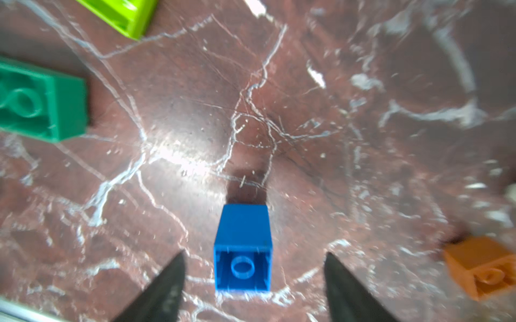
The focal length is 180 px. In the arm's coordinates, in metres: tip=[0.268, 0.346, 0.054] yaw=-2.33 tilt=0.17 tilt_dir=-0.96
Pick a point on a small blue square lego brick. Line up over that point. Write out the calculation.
Small blue square lego brick: at (243, 248)
Going straight down, the gripper lands at: (254, 256)
Error right in the image: about -0.006 m
Error up in the image: about 0.004 m
Image right, in the arm's axes = (cos(yaw), sin(yaw)) = (cos(-2.33), sin(-2.33)) = (-0.688, -0.725)
Image up, in the arm's axes = (-sin(yaw), cos(yaw)) = (0.725, -0.688)
Move = error right * image right + error up * image up = -0.006 * (-0.688, -0.725) + 0.004 * (0.725, -0.688) = (0.007, 0.002) m
New position = tip + move = (0.268, 0.346) + (0.007, 0.002) = (0.275, 0.348) m
Length of the move = sqrt(0.007^2 + 0.002^2) = 0.007 m
Lined up before moving (within 0.02 m)? 0.007 < 0.02, so yes
